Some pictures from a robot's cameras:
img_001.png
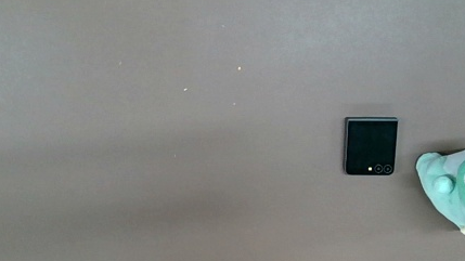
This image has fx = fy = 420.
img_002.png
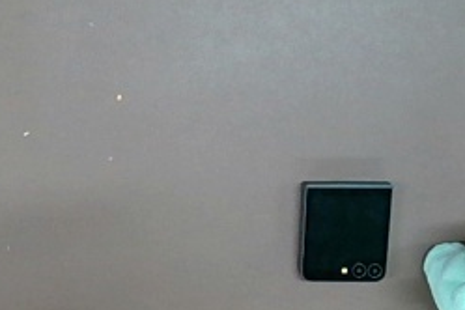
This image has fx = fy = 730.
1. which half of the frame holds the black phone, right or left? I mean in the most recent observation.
right
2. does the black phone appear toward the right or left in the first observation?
right
